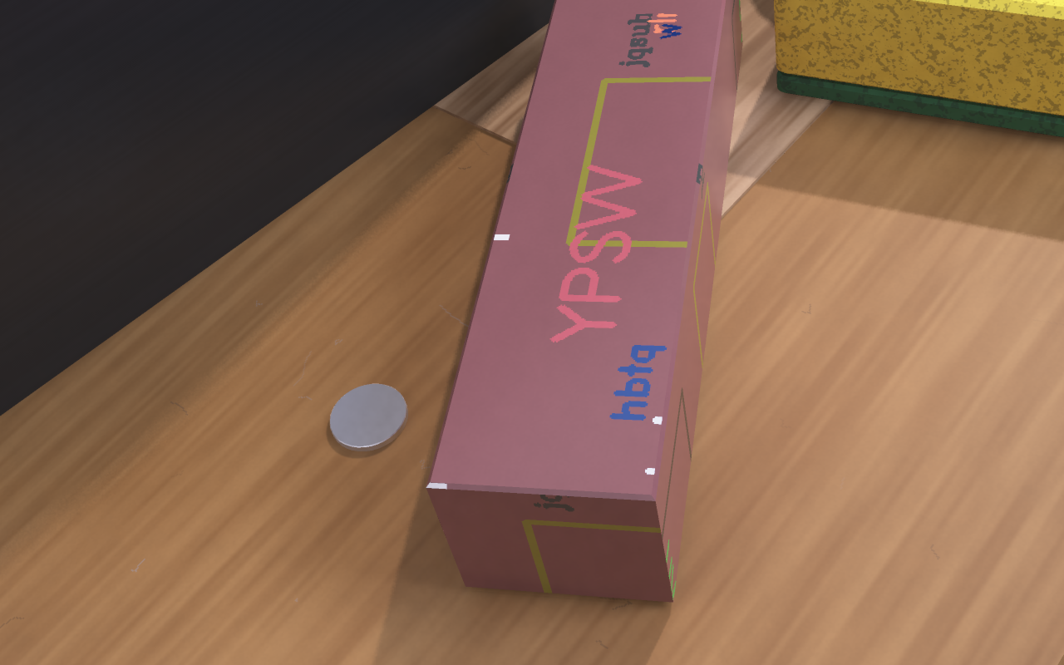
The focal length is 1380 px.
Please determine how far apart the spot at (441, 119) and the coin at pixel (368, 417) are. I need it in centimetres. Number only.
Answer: 10.7
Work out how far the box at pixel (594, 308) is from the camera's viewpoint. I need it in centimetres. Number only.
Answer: 28.2
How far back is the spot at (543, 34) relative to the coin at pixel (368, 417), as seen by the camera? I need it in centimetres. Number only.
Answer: 8.4
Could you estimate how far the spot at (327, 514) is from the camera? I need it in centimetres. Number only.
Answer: 30.9
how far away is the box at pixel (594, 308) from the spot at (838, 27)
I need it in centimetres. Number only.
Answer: 11.7
